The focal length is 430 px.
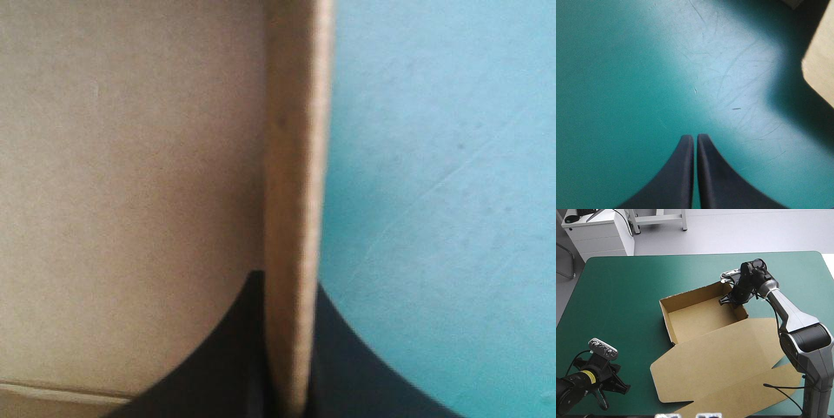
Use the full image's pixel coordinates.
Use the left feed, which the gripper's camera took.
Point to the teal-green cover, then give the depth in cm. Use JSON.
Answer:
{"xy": [434, 173], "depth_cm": 17.0}

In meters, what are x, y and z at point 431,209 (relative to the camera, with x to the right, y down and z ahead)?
(0.062, 0.008, 0.173)

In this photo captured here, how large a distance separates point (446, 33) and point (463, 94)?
2.3 cm

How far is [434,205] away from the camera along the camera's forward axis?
17.2 centimetres

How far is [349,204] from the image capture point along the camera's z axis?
175 mm

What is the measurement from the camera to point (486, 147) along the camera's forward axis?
16.6cm

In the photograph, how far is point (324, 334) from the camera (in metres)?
0.086

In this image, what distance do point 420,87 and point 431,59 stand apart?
0.011 metres

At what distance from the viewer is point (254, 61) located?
0.527 ft

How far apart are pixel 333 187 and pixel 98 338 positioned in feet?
0.402

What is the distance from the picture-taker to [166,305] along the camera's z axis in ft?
0.607

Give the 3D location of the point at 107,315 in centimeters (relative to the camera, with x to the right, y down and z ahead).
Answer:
(-7.4, 5.5, 18.8)

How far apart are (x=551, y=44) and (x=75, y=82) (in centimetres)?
17.7

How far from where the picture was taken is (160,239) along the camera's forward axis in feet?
0.583

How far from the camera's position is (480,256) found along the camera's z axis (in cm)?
17.6
